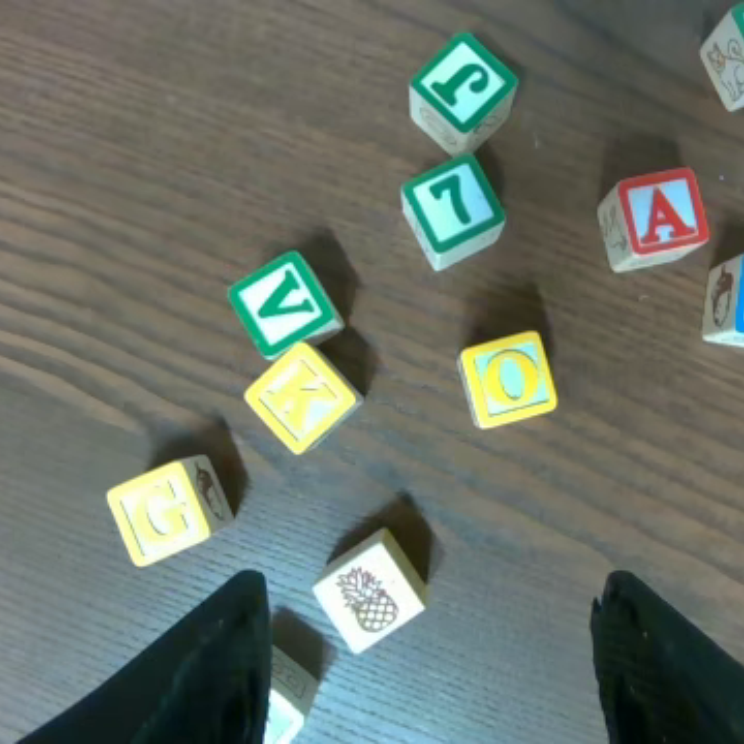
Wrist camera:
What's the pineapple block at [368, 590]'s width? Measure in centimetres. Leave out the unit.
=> 3.3
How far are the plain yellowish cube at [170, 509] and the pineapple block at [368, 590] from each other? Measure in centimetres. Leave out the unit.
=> 7.7
